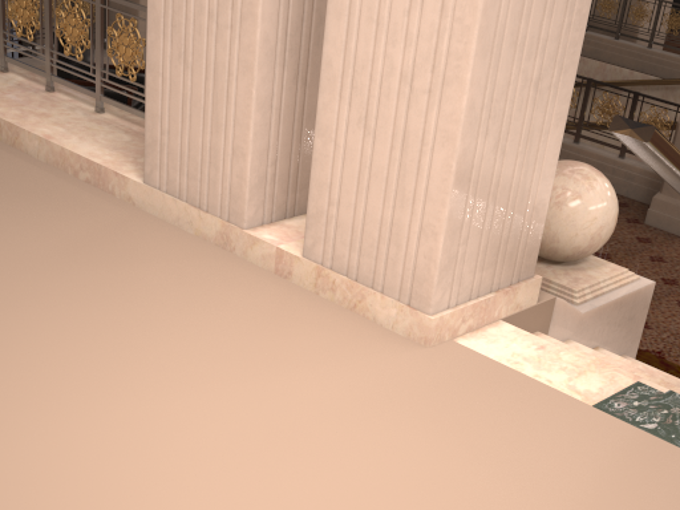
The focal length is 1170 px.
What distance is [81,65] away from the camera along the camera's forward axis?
958 cm

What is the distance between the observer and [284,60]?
5043 mm

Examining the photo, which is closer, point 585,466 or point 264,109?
point 585,466

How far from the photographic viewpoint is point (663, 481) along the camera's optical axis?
12.5 feet

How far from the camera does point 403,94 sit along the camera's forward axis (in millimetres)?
4427

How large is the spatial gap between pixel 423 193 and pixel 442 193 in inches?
3.7

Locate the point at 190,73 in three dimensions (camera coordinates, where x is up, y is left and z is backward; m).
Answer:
(0.76, 0.64, -5.21)

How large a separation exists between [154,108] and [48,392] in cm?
186

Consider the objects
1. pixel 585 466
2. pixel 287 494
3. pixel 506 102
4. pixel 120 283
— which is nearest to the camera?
pixel 287 494

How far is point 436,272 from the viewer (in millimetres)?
4481

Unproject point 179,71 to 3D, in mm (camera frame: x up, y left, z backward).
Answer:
(775, 691, -5250)

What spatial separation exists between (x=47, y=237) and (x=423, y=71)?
187cm

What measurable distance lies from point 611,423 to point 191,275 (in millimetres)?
1859

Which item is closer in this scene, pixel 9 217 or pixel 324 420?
pixel 324 420

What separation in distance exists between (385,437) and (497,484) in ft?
1.38

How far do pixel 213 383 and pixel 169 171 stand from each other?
1.60 m

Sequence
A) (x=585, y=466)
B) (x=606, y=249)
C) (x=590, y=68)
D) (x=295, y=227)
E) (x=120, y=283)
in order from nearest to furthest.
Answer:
(x=585, y=466)
(x=120, y=283)
(x=295, y=227)
(x=606, y=249)
(x=590, y=68)

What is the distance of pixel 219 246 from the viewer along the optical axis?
529 centimetres

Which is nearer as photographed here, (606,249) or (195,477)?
(195,477)

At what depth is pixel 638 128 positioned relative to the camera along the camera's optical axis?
12.9 ft

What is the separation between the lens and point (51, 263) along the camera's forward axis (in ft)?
16.2

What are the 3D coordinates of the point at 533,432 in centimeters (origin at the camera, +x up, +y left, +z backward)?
(-61, -67, -403)

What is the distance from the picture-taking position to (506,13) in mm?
4249
